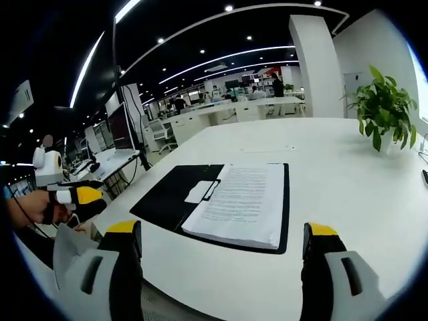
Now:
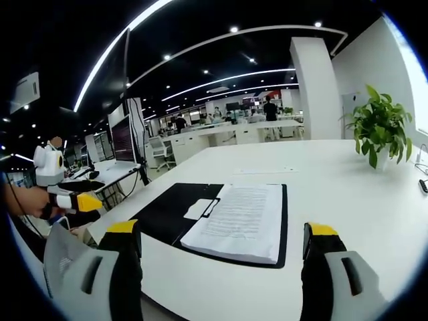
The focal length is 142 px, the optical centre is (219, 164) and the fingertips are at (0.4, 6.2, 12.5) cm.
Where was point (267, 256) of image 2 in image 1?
[268, 242]
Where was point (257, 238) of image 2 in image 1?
[258, 221]
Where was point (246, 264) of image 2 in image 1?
[247, 249]
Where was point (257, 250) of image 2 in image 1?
[258, 235]
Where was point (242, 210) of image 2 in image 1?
[242, 191]
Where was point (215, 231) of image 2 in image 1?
[216, 215]
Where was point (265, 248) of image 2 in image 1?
[266, 233]
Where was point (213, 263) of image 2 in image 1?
[215, 248]
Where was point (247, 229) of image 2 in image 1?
[247, 212]
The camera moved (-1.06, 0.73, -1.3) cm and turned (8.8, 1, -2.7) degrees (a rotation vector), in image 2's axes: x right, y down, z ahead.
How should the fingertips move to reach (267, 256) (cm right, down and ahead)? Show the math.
In image 1: (268, 242)
Lens distortion: too large to triangulate
Estimated depth ~ 20.5 cm
Right of the camera ~ 8.5 cm
Down from the camera ~ 16.7 cm
From the fingertips = (right, down, depth) - fingertips = (8.5, 16.7, 20.5) - (0.4, 6.2, 12.5) = (8.1, 10.5, 8.0) cm
Would the fingertips close on that exact spot? no
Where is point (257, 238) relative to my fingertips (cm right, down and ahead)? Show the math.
In image 1: (258, 221)
Lens distortion: too large to triangulate
Estimated depth ~ 25.6 cm
Right of the camera ~ 7.9 cm
Down from the camera ~ 15.3 cm
From the fingertips = (right, down, depth) - fingertips = (7.9, 15.3, 25.6) - (0.4, 6.2, 12.5) = (7.5, 9.1, 13.1) cm
Would the fingertips close on that exact spot? no
